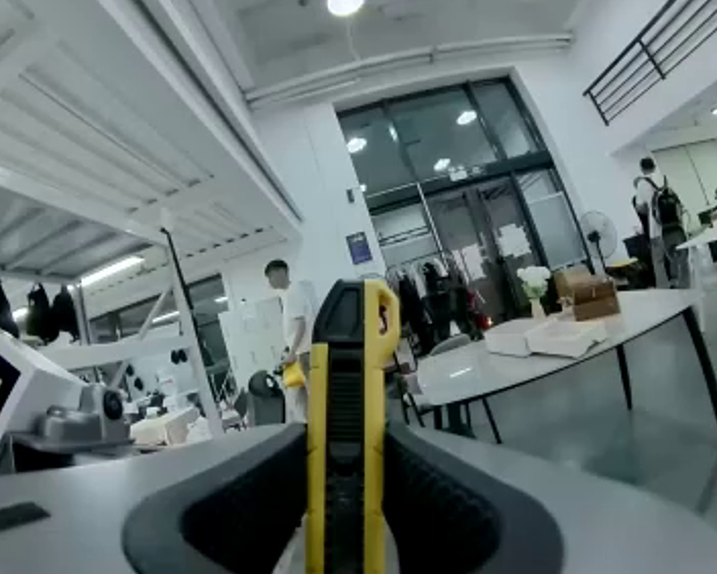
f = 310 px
Relative to the camera, the surface at [455, 412] sits at a depth of 0.95 meters.
In camera coordinates, the surface at [333, 94] has a depth of 4.55 meters.
Of the surface at [145, 200] and the surface at [286, 29], the camera is farther from the surface at [286, 29].
